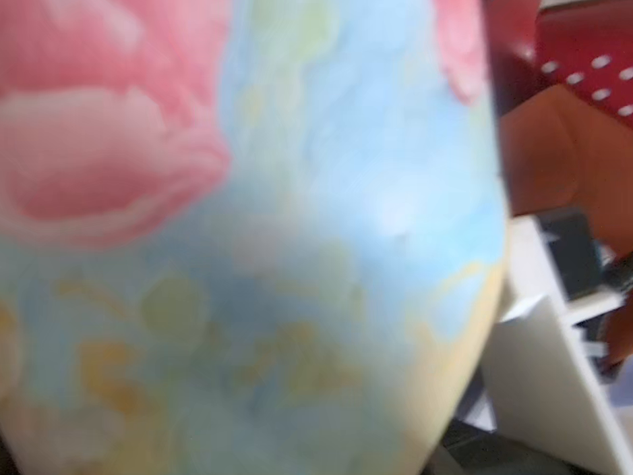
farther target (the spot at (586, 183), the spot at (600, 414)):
the spot at (586, 183)
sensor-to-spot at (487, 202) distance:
71 millimetres
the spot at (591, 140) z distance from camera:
252 millimetres
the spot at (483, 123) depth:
67 millimetres
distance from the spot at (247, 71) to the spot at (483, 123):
36 millimetres
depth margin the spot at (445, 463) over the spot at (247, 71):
39 millimetres
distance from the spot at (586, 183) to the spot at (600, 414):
136 millimetres
